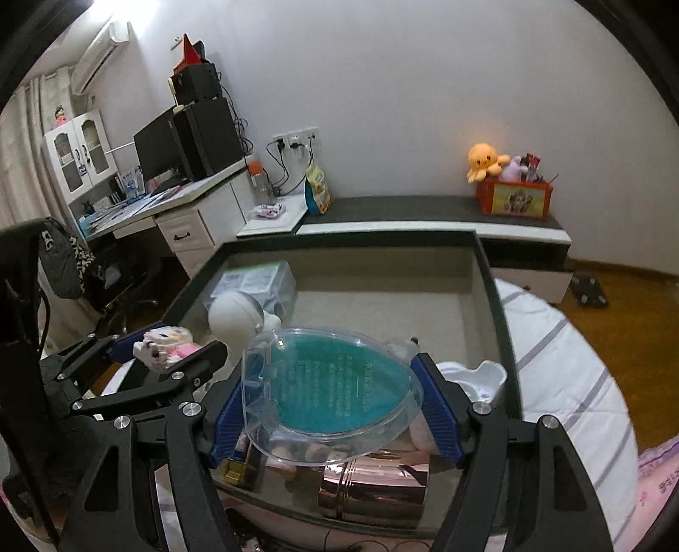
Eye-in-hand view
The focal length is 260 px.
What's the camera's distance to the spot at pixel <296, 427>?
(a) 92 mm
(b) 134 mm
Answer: (a)
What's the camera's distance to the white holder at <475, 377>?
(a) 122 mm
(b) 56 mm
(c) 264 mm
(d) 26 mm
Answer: (a)
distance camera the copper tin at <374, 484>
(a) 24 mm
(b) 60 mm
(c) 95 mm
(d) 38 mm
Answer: (c)
